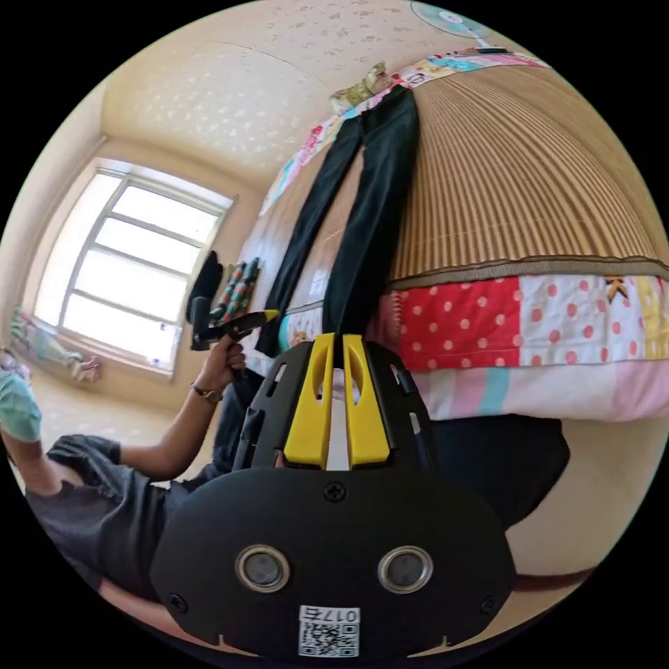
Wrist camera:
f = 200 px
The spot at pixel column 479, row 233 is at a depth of 15 centimeters.
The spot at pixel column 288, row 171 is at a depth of 122 centimeters.
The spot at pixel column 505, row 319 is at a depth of 13 centimeters.
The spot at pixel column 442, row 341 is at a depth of 18 centimeters.
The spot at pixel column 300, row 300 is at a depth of 41 centimeters.
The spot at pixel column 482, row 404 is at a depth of 15 centimeters.
